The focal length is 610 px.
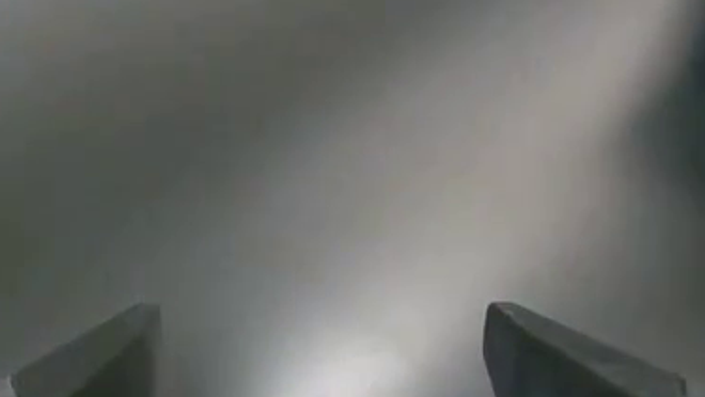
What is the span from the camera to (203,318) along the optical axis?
11.37 inches

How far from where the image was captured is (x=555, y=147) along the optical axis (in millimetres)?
378

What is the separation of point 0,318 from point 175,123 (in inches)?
5.04

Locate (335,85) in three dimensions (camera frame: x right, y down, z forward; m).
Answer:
(-0.011, -0.063, 0.344)

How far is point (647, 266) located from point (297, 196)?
209mm

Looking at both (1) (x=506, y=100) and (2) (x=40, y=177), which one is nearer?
(2) (x=40, y=177)

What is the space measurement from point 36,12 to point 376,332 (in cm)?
24.4

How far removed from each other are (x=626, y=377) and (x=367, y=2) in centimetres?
31.8

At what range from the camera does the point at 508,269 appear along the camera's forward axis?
1.137ft

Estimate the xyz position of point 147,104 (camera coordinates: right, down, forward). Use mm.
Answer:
(-107, -49, 308)

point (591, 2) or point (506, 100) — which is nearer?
point (506, 100)

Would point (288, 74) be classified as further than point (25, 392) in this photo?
Yes

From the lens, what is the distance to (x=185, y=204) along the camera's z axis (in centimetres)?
30.1

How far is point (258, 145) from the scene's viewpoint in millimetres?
321

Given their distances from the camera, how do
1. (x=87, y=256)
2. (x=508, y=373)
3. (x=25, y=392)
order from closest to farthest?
(x=25, y=392) → (x=508, y=373) → (x=87, y=256)

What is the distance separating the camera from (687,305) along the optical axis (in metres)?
0.376

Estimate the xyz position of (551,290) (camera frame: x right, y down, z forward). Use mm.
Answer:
(108, 51, 351)

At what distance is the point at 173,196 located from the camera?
0.300 metres

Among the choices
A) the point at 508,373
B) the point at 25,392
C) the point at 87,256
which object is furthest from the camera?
the point at 87,256

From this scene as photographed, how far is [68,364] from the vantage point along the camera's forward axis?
74mm

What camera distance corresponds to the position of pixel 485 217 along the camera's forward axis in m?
0.351

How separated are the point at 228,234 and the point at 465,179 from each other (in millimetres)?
137

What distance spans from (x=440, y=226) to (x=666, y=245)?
14.3 cm
